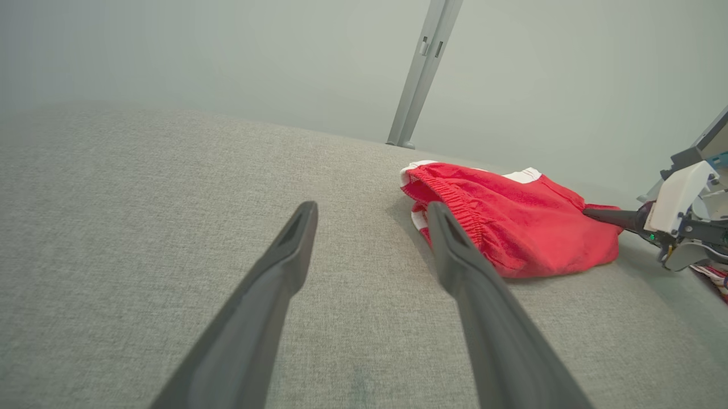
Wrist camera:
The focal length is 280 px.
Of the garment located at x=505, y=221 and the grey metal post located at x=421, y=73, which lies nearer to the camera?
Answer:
The garment.
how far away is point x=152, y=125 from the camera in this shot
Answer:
312 millimetres.
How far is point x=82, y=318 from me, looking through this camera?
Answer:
144 millimetres.
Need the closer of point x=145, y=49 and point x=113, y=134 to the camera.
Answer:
Point x=113, y=134.
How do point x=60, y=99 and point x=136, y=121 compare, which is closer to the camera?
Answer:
Point x=136, y=121.
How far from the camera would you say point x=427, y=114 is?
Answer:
743 millimetres.
